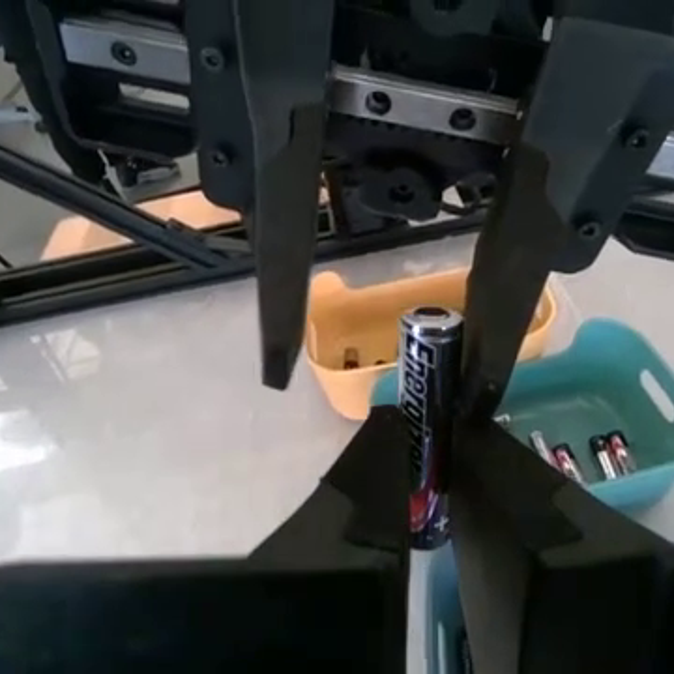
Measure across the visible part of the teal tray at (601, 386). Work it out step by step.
Actual size ≈ 7.5 cm
Opposite edges: (575, 452), (652, 347)
Size in pixels = √((652 − 575)² + (452 − 347)²) = 130 px
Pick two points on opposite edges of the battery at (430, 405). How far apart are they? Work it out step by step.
Actual size ≈ 4.3 cm
Opposite edges: (430, 307), (430, 549)
Size in pixels = 549 − 307 = 242 px
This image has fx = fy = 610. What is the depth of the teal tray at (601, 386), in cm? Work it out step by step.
Depth = focal length × actual size ÷ size in pixels = 610 × 7.5 ÷ 130 = 35.2 cm
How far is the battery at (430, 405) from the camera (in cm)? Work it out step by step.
Depth = focal length × actual size ÷ size in pixels = 610 × 4.3 ÷ 242 = 10.8 cm
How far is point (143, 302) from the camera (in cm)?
55.3
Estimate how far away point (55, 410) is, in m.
0.466
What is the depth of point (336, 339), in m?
0.433
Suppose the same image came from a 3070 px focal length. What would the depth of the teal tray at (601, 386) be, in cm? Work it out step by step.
Depth = focal length × actual size ÷ size in pixels = 3070 × 7.5 ÷ 130 = 177.1 cm
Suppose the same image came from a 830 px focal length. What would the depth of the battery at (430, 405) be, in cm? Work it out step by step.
Depth = focal length × actual size ÷ size in pixels = 830 × 4.3 ÷ 242 = 14.7 cm
